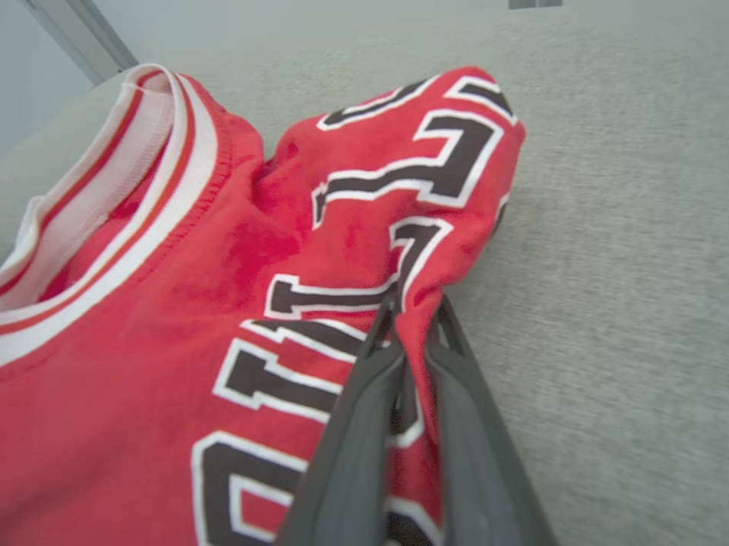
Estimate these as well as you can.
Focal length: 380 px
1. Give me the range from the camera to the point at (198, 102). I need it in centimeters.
approx. 16.6 cm
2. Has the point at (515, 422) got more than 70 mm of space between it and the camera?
yes
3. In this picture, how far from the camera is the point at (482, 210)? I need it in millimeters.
approx. 90 mm
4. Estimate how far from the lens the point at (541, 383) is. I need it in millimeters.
approx. 101 mm
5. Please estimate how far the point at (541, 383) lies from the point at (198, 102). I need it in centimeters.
approx. 17.2 cm
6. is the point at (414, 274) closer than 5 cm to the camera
no
